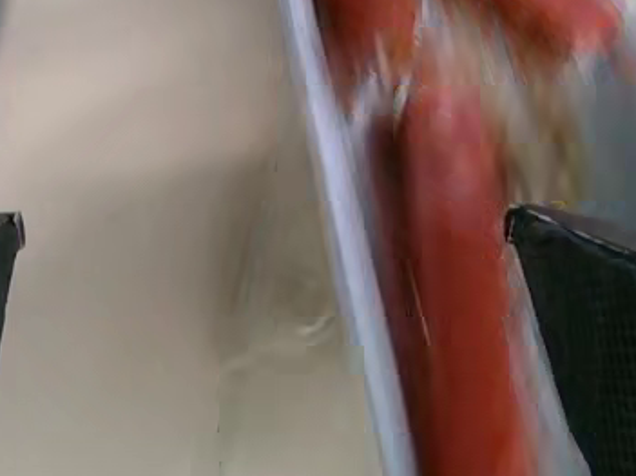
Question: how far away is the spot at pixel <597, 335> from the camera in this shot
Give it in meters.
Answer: 0.085

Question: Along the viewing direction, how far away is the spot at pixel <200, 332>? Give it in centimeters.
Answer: 20.8

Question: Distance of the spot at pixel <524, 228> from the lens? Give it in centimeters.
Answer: 10.4

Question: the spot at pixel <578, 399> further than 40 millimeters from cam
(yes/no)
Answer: yes

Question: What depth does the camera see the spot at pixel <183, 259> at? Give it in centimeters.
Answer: 21.5

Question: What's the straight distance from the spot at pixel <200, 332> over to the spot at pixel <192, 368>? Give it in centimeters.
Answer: 1.1

